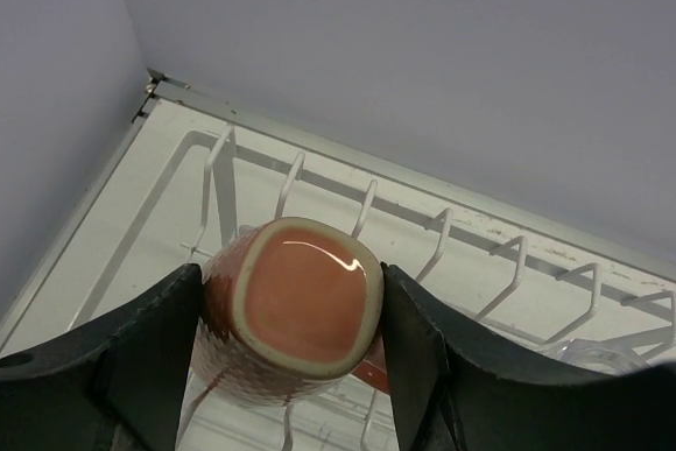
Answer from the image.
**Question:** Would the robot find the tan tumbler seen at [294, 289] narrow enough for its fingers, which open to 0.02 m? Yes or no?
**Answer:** No

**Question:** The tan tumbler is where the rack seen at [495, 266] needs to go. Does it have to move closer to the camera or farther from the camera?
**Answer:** Closer

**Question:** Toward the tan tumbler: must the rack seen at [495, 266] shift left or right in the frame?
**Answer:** Left

